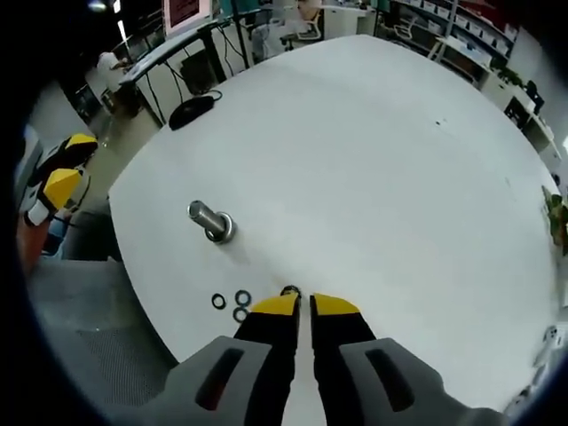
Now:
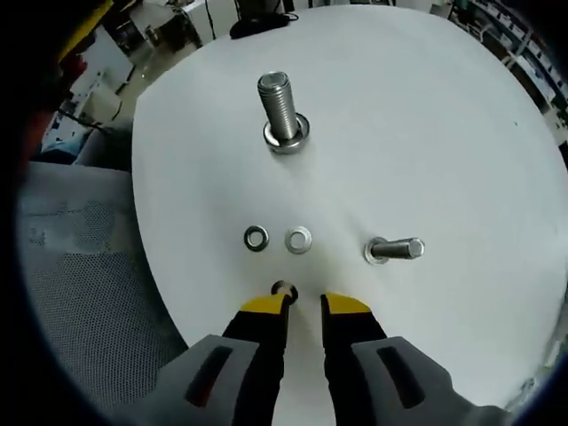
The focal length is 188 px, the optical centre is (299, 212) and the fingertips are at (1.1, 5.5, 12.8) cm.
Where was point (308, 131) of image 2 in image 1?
[233, 225]
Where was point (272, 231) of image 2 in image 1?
[227, 294]
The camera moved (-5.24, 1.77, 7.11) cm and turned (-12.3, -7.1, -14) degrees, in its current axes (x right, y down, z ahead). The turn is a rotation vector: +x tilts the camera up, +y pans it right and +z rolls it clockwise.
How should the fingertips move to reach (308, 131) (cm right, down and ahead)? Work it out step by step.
Match in image 1: (233, 225)
Lens distortion: too large to triangulate
Estimated depth ≈ 13.5 cm
Right of the camera ≈ 0.7 cm
Down from the camera ≈ -6.2 cm
Offset = (right, down, depth) − fingertips = (0.7, -6.2, 13.5) − (1.1, 5.5, 12.8) = (-0.4, -11.7, 0.7) cm
Is that point where the fingertips would close? no
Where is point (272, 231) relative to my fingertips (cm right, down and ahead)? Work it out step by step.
Match in image 1: (227, 294)
Lens distortion: too large to triangulate
Estimated depth ≈ 13.7 cm
Right of the camera = (x − centre x) × depth ÷ focal length = (272 − 299) × 13.7 ÷ 188 = -2.0 cm
Down from the camera = (y − centre y) × depth ÷ focal length = (231 − 212) × 13.7 ÷ 188 = 1.4 cm
Offset = (right, down, depth) − fingertips = (-2.0, 1.4, 13.7) − (1.1, 5.5, 12.8) = (-3.1, -4.1, 0.9) cm
Is that point where the fingertips would close? no
